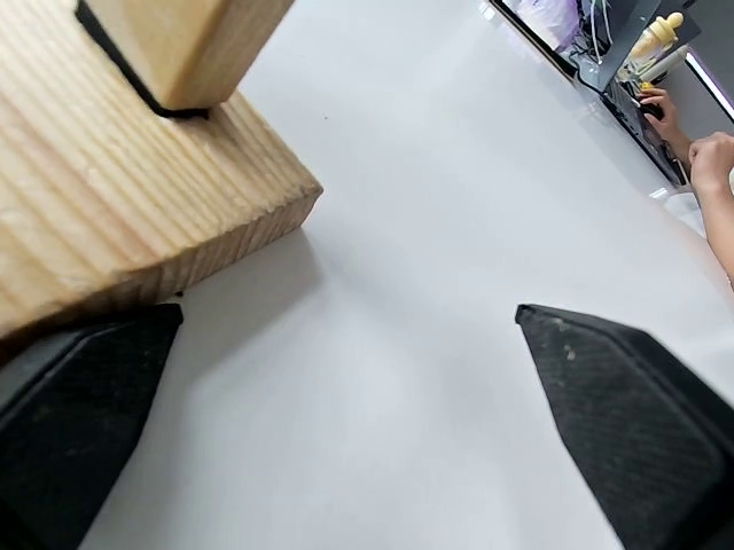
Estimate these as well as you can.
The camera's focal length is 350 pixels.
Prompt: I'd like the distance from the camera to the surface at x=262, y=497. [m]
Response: Around 0.083 m.

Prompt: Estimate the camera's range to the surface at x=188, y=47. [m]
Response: Around 0.077 m.

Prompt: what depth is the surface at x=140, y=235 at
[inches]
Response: Around 3.0 in.

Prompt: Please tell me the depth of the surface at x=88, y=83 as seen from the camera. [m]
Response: Around 0.084 m.

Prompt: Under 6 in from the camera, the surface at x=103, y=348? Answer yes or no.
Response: Yes.

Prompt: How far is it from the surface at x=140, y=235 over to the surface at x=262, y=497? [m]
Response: Around 0.066 m.

